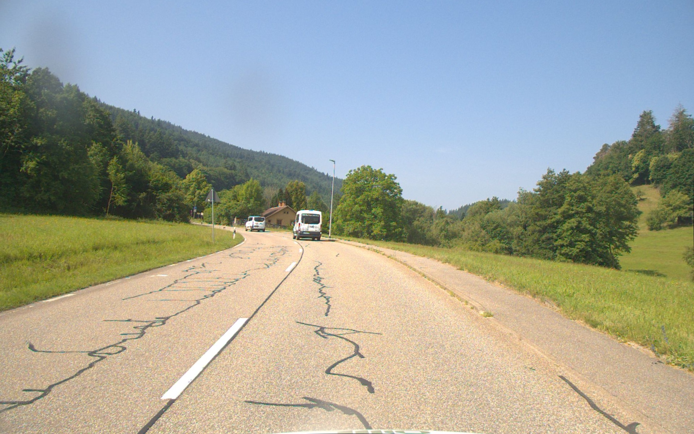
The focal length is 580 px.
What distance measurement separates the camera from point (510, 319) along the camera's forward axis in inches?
352

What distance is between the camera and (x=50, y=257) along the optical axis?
14523 millimetres

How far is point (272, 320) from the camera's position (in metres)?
8.72

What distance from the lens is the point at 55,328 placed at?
309 inches

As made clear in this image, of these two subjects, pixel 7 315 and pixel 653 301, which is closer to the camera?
pixel 7 315

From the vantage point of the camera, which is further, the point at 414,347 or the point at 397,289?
the point at 397,289

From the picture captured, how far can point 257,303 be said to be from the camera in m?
10.3

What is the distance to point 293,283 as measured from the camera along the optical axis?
13.6 metres

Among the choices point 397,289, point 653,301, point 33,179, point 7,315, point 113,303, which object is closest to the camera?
point 7,315

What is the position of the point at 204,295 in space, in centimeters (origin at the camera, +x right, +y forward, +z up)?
(-292, 1149, -153)

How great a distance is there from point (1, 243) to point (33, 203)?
2085 inches

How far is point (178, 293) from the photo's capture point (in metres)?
11.6

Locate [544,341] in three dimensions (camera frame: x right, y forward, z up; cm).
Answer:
(243, 739, -155)

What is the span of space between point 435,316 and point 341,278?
613 cm

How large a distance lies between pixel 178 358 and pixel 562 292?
7.48 m

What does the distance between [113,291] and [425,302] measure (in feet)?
20.3

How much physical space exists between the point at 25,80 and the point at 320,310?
62560 millimetres

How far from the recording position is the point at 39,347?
268 inches

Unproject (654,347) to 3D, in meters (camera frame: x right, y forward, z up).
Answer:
(3.74, 7.23, -1.59)

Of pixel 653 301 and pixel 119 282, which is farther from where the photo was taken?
pixel 119 282

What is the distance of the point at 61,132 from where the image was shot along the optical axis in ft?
202

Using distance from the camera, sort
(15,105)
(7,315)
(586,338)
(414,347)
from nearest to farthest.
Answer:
(414,347) → (586,338) → (7,315) → (15,105)

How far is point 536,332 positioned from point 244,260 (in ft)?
49.3
